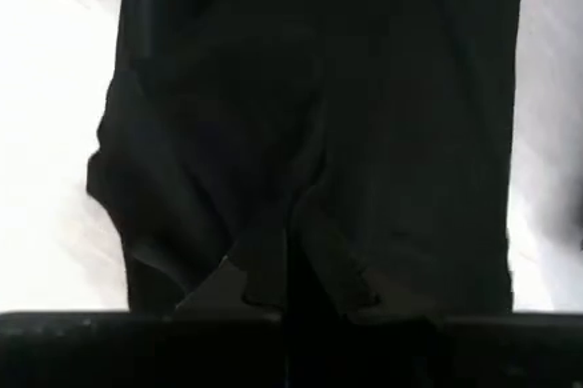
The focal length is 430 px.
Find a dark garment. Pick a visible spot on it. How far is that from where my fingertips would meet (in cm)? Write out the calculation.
Where the fingertips would meet: pixel (284, 223), depth ~ 10.9 cm
Dark garment: pixel (307, 128), depth ~ 21.8 cm
Forward = object depth - fingertip depth = 21.8 - 10.9 = 10.9 cm
Right of the fingertips ~ 2.2 cm
Down from the fingertips ~ -2.9 cm
Total distance = sqrt(forward**2 + right**2 + down**2) = sqrt(10.9**2 + 2.2**2 + (-2.9)**2) = 11.5 cm
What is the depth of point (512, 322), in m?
0.035
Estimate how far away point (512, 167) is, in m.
0.239
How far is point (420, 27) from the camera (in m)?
0.229
